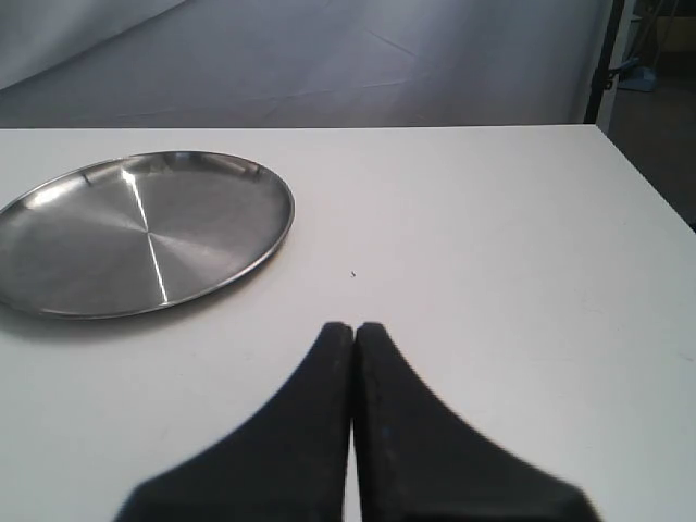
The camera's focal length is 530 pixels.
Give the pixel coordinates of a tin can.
Not in view
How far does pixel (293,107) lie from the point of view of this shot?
953mm
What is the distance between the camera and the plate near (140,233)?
461mm
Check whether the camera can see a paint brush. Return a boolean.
False
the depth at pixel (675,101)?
2852mm
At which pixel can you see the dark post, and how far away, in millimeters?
(603,61), 867mm
